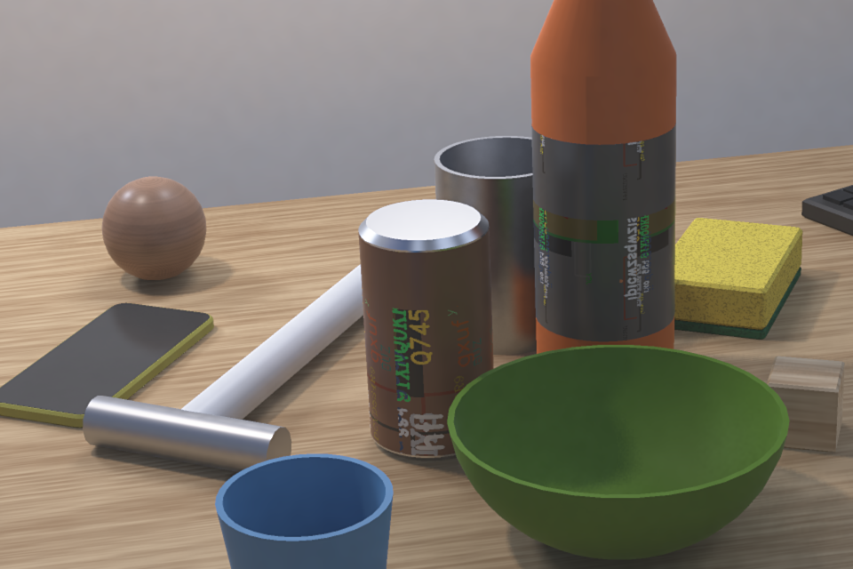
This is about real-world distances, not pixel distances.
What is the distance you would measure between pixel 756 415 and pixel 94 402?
13.55 inches

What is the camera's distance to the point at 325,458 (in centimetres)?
78.7

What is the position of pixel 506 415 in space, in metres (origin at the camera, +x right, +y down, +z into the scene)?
(0.040, 0.065, 0.923)

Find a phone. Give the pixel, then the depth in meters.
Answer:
(102, 362), 1.067 meters

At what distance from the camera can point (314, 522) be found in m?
0.795

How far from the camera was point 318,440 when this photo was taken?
0.983 meters

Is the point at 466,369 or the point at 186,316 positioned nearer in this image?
the point at 466,369

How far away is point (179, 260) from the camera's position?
1177 millimetres

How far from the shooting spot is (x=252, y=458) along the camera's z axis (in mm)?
935

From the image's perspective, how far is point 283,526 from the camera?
2.599 ft

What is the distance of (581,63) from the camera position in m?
0.934

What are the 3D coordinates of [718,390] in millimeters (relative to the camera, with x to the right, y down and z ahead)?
(145, 53, 919)

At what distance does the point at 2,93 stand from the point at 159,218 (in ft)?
1.033

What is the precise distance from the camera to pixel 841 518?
0.885 m

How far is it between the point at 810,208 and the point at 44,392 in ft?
1.732

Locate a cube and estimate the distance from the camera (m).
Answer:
(810, 400), 0.937 m

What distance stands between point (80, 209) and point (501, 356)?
512 millimetres

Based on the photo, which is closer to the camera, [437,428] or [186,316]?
[437,428]

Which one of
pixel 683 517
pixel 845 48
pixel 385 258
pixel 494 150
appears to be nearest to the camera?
pixel 683 517
